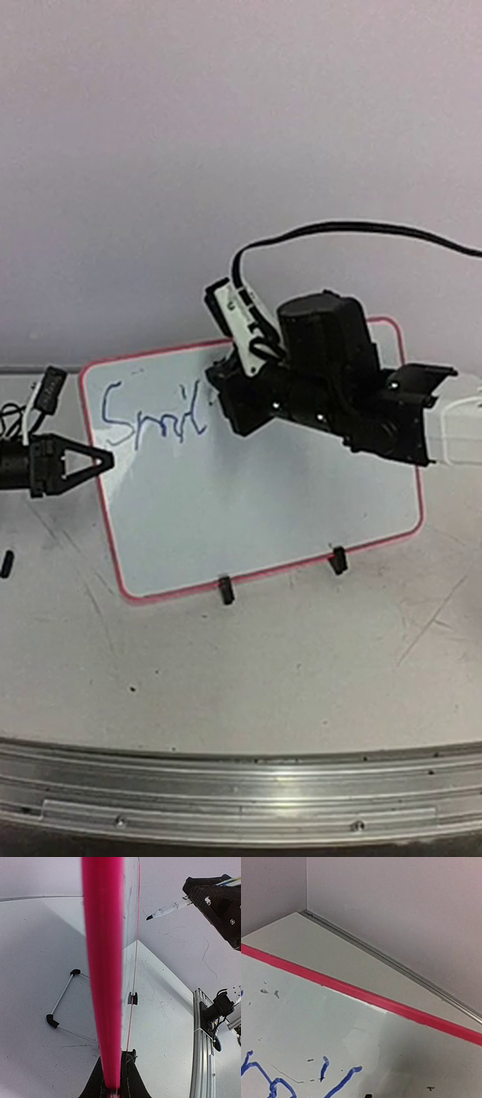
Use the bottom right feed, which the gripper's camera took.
Please report the distance between the lens and the spot at (319, 901). Roughly is fine. Answer: 28 inches
What distance separates the blue marker strokes at (272, 1088) from the camera? Roughly is fine. Answer: 6 inches
Find which of the spot at (464, 870) and the spot at (254, 893) lies farther from the camera. Answer: the spot at (254, 893)
the spot at (312, 887) further from lens than the spot at (280, 1097)
True or false? Answer: true
The spot at (303, 908) — depth? Roughly is fine. Answer: 30 inches
How much distance separates the camera from the spot at (460, 962)? Roughly is fine. Answer: 20 inches
Can you estimate how far the spot at (254, 893) is from the blue marker strokes at (272, 1088)? Roughly is fine. Answer: 22 inches
